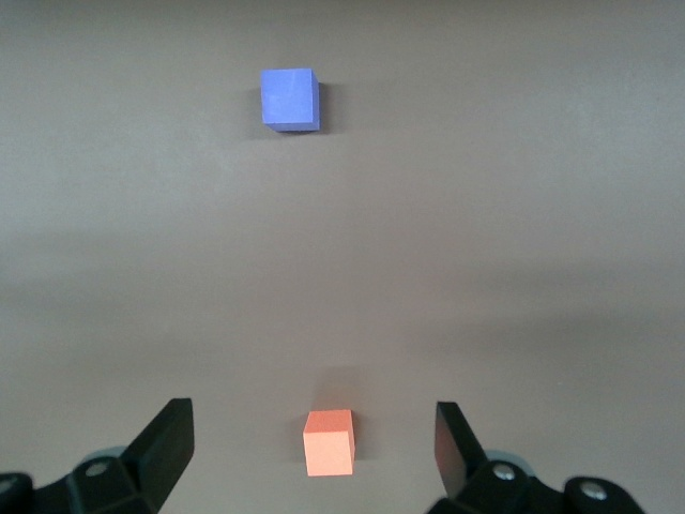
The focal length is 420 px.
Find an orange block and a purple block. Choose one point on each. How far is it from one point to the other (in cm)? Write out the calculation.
Orange block: at (330, 441), depth ~ 54.1 cm
Purple block: at (289, 99), depth ~ 47.5 cm
Gap across the image ~ 42.6 cm
Depth gap = 54.1 - 47.5 = 6.6 cm
Total distance = sqrt(gap across the image**2 + depth gap**2) = sqrt(42.6**2 + 6.6**2) = 43.1 cm
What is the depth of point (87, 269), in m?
0.585
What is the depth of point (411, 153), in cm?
53.3
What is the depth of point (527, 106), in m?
0.515
